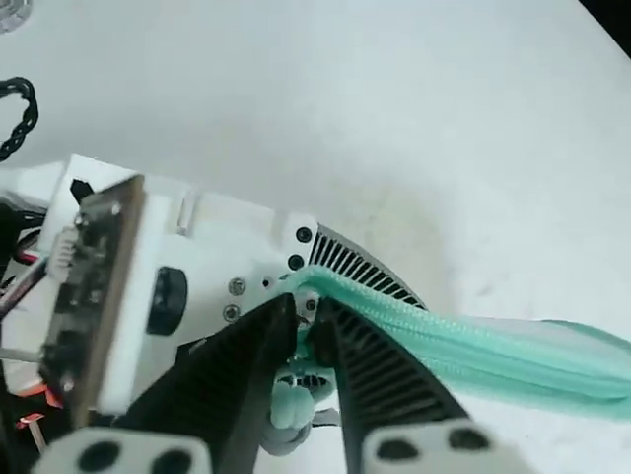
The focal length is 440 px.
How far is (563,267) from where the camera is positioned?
1.126 feet

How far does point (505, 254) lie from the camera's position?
0.342 meters

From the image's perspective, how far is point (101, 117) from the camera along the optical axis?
0.344 m

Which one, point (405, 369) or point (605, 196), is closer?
point (405, 369)

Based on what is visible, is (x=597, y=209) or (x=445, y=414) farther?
(x=597, y=209)

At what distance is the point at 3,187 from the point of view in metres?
0.125

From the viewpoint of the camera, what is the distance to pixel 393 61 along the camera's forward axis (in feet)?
1.241

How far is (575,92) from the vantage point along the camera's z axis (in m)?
0.381

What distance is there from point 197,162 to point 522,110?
270 millimetres

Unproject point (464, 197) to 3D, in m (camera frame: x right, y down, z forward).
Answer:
(0.109, -0.031, 0.352)

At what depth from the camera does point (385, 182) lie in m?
0.350

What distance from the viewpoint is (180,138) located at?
1.134 feet

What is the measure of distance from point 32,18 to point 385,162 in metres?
0.312

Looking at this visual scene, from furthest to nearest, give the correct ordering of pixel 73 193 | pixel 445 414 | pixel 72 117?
1. pixel 72 117
2. pixel 73 193
3. pixel 445 414

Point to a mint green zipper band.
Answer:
(463, 341)

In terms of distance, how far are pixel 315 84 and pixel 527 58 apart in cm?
18.7

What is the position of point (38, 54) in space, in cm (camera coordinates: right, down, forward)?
(-22.9, -14.5, 35.3)

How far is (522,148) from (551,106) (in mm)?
49
